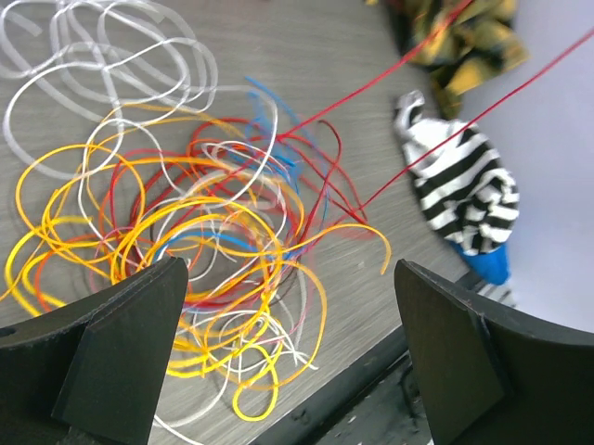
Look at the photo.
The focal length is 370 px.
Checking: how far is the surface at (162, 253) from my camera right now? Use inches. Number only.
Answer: 11.5
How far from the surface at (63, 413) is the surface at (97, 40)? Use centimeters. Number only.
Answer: 31.4
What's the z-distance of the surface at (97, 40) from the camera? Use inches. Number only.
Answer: 11.6
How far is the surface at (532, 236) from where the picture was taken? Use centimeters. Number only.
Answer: 67.5
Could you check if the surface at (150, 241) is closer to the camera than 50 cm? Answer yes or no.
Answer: Yes
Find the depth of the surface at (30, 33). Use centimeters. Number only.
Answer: 26.3
